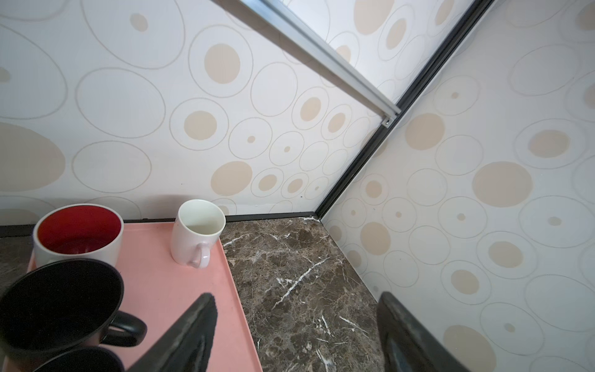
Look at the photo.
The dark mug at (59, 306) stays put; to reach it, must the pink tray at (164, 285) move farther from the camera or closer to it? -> closer
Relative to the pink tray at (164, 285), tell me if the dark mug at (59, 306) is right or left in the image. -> left
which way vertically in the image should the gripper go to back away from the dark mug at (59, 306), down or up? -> up
